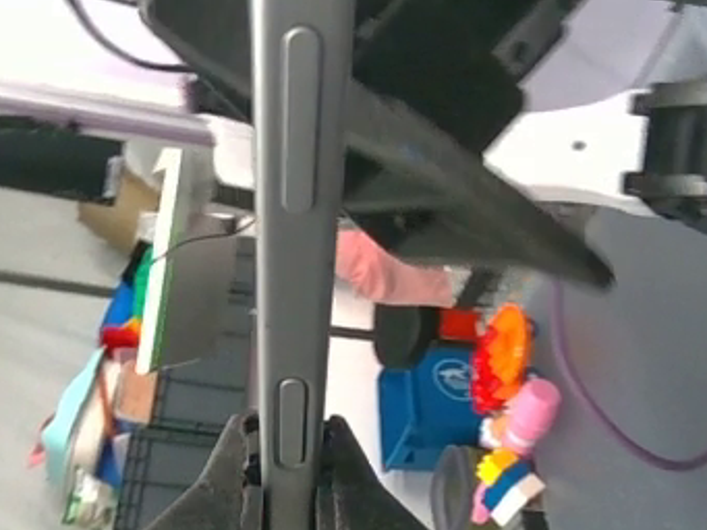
Could you work out the distance between the spot at (471, 214) and the spot at (658, 15)? Use centimeters.

65.6cm

Hey, which is nearer the camera, the spot at (5, 495) or the spot at (307, 160)?

The spot at (307, 160)

Which is closer: the spot at (117, 299), the spot at (463, 491)?

The spot at (463, 491)

How far off is the spot at (658, 15) from whoever took this picture? Use centimeters.

75.6cm

camera to the spot at (384, 36) distance pls
Use centimeters.

21.9cm

